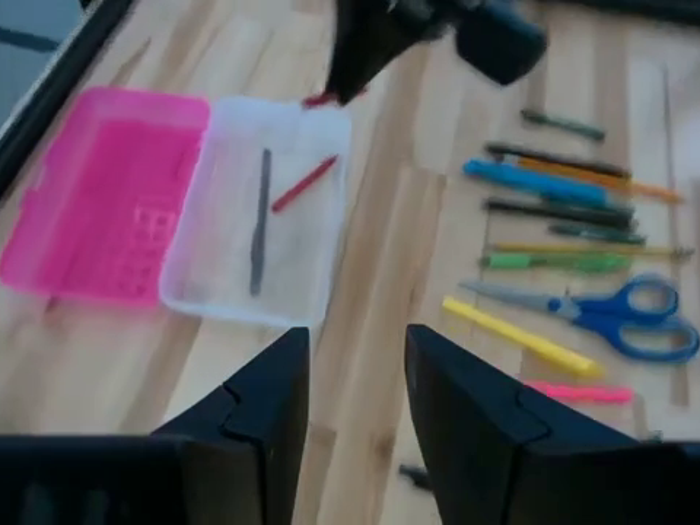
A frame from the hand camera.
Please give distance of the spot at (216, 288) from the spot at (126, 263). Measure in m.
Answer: Around 0.084m, point to point.
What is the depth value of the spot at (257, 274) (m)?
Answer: I'd estimate 0.406m.
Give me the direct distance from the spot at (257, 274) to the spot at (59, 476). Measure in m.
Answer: They're about 0.377m apart.
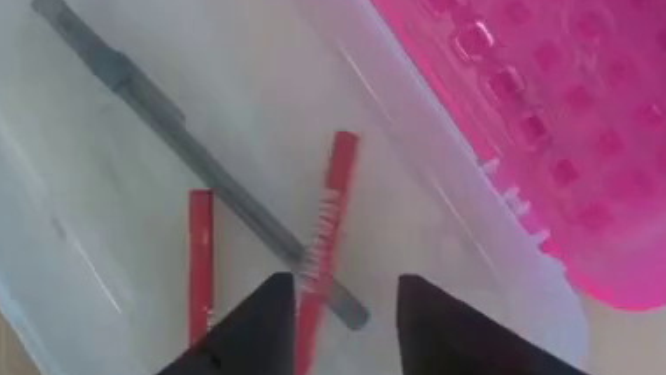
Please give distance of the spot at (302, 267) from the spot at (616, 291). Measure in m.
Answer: Around 0.092m, point to point.
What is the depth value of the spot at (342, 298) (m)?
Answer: I'd estimate 0.186m.
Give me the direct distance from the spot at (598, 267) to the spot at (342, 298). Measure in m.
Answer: They're about 0.079m apart.
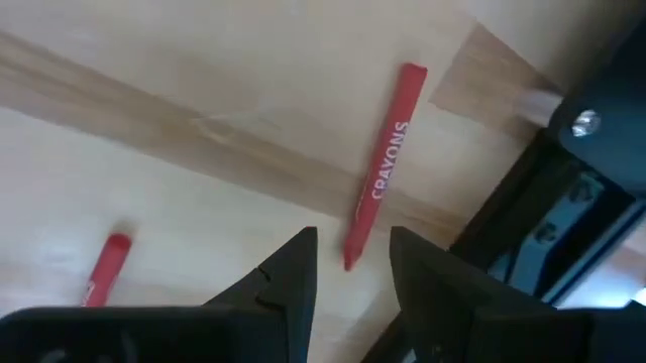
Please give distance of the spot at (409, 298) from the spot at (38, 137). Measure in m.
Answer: Around 0.116m, point to point.
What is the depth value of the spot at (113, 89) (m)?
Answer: I'd estimate 0.094m.
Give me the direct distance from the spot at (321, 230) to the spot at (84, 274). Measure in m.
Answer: They're about 0.091m apart.
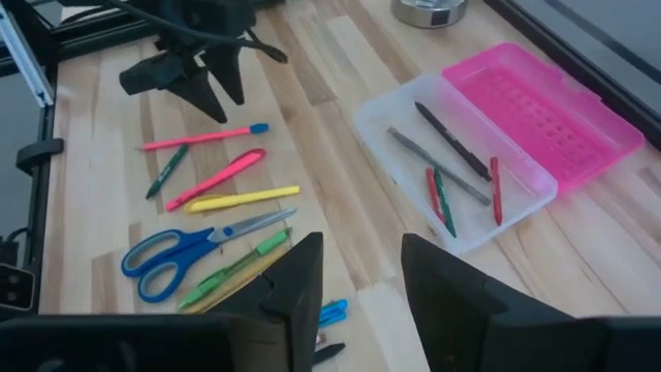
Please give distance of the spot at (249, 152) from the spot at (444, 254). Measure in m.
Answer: Around 0.378m, point to point.
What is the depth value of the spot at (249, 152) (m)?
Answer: I'd estimate 0.435m.
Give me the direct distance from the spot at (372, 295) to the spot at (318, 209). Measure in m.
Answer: They're about 0.114m apart.
